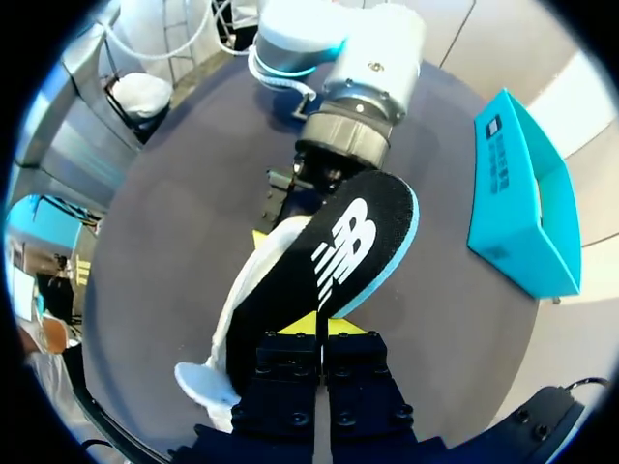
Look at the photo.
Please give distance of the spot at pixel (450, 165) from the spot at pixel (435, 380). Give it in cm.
36.5cm

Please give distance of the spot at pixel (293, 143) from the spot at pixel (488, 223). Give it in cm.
32.2cm

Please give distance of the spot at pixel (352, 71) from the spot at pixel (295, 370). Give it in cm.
22.2cm

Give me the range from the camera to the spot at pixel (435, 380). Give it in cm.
22.1cm

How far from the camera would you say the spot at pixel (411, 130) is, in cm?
31.1cm

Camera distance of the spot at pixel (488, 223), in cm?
23.0cm

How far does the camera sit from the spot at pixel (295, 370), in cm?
6.6cm

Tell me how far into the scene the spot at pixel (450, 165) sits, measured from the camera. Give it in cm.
30.2cm

